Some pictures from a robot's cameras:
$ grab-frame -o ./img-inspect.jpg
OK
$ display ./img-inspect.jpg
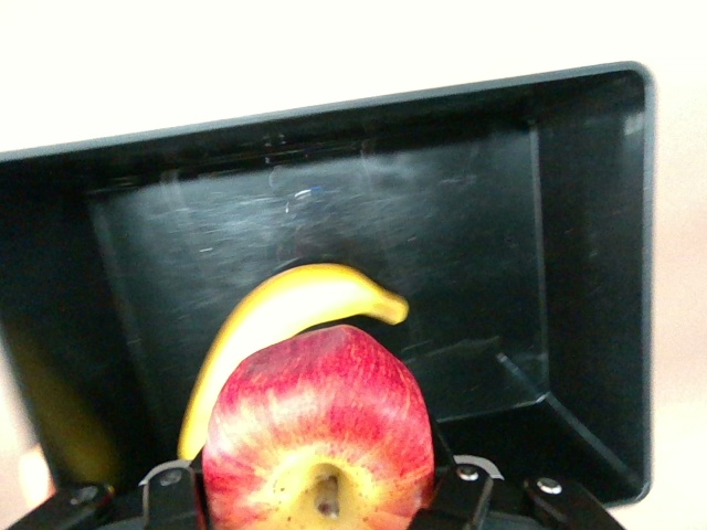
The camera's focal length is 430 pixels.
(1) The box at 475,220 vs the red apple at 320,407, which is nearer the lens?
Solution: The red apple.
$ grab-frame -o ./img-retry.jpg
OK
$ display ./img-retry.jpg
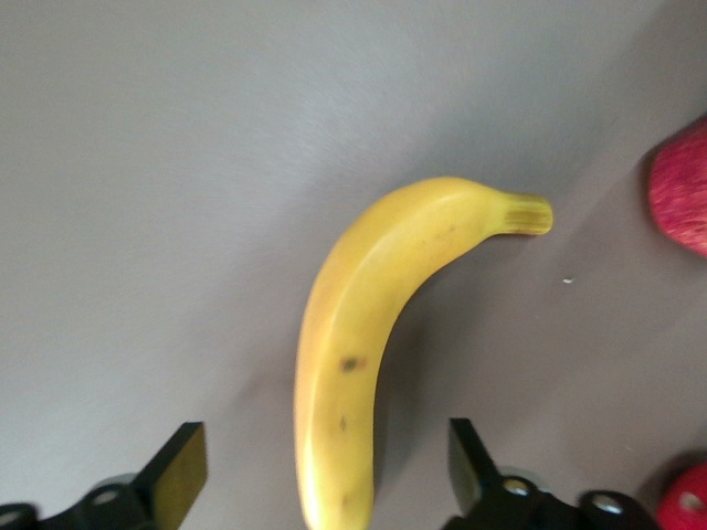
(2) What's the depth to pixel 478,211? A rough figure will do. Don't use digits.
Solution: Seven inches.
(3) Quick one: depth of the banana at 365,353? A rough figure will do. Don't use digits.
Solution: Seven inches.
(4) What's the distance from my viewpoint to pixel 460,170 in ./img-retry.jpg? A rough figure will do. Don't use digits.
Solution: Eight inches.
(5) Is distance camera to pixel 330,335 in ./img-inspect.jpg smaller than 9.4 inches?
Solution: Yes.
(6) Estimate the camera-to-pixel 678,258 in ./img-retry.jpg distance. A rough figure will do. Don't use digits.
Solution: Eight inches.
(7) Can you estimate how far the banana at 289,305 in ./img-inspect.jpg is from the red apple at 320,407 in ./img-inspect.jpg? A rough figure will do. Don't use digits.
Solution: Seven inches.
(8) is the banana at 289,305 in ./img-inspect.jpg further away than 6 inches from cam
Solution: Yes.
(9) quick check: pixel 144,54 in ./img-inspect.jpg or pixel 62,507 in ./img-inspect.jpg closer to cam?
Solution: Pixel 62,507 in ./img-inspect.jpg.
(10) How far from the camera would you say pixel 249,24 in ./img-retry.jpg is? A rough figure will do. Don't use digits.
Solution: Seven inches.
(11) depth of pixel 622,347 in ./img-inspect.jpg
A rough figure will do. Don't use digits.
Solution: Ten inches.
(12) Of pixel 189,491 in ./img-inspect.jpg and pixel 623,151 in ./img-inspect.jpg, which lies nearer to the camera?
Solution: Pixel 189,491 in ./img-inspect.jpg.
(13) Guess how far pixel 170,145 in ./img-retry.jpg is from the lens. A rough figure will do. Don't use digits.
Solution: Eight inches.
